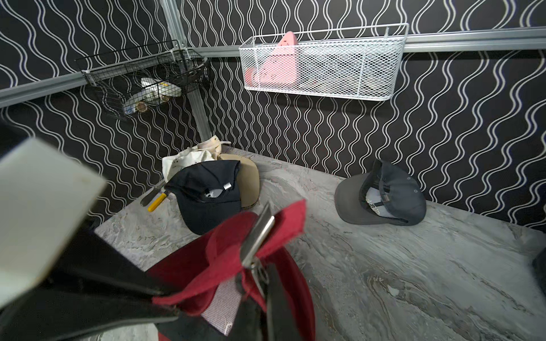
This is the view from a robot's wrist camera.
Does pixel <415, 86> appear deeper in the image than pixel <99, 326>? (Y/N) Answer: Y
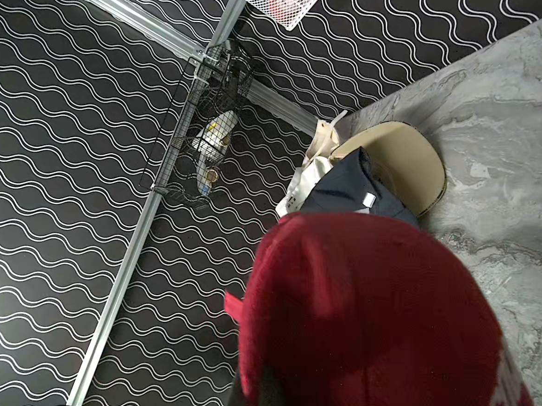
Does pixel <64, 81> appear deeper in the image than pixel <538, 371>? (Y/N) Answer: Y
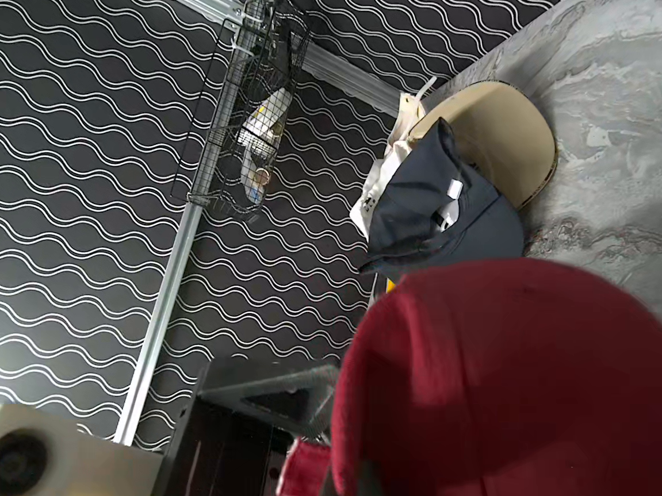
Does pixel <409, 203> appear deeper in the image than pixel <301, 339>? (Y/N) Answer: N
